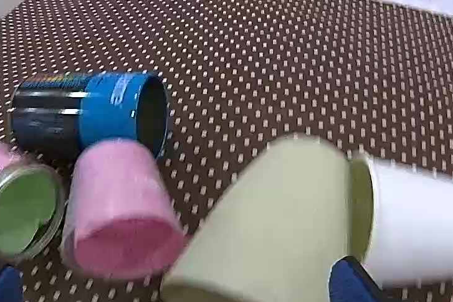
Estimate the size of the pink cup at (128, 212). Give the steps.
True size ≈ 8.5 cm
Opposite edges: (118, 279), (139, 143)
Size in the image = √((139 − 118)² + (279 − 143)²) = 138 px
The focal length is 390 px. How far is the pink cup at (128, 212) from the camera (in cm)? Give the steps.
Distance from the camera = focal length × true size / size in the image = 390 × 8.5 / 138 = 24.0 cm
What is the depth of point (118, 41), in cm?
41.5
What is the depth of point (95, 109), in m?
0.250
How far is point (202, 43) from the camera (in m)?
0.383
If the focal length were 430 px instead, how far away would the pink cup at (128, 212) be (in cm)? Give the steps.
Distance from the camera = focal length × true size / size in the image = 430 × 8.5 / 138 = 26.5 cm
